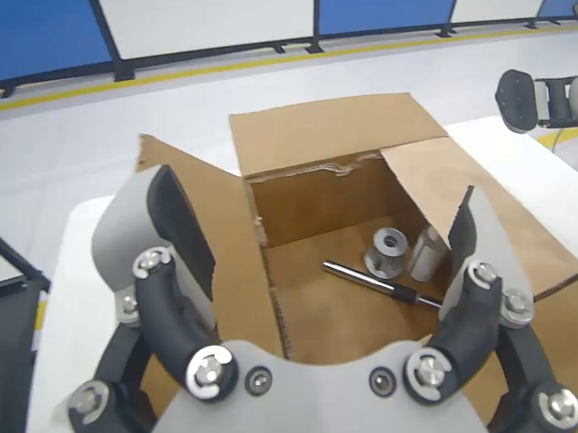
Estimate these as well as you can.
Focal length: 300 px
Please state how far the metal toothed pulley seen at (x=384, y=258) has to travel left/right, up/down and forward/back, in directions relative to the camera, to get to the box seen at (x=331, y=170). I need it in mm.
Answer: Left: 72 mm, up: 120 mm, back: 16 mm.
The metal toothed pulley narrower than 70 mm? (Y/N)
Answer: Y.
